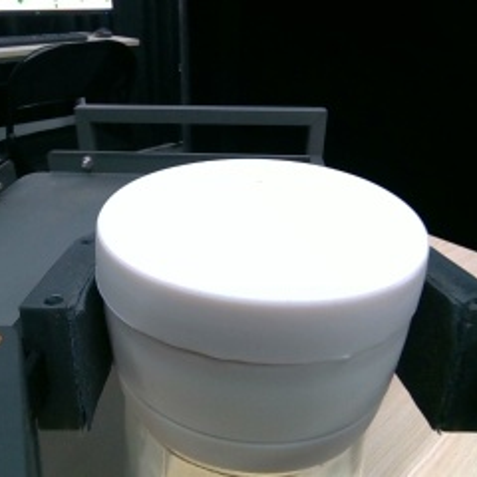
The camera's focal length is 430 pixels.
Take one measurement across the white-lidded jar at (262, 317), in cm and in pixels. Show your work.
True span ≈ 4.8 cm
Opposite edges: (108, 317), (410, 317)
Apparent span = 410 - 108 = 302 px
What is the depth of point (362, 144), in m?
1.046
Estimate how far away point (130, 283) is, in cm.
6.5
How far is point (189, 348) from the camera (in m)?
0.062
